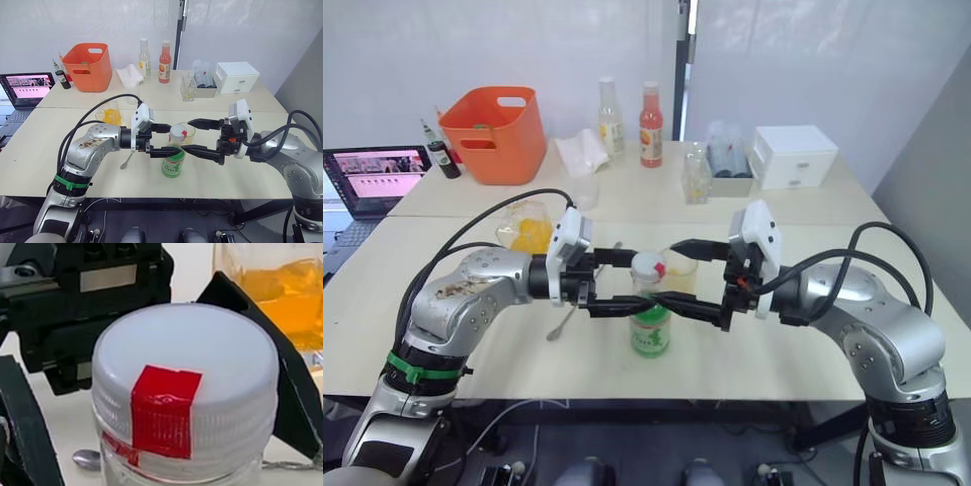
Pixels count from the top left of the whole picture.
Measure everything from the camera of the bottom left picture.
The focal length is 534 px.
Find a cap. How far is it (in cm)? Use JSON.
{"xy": [166, 407], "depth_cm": 8.5}
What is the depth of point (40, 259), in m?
0.173
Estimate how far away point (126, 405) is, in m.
0.088
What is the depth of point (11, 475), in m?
0.132
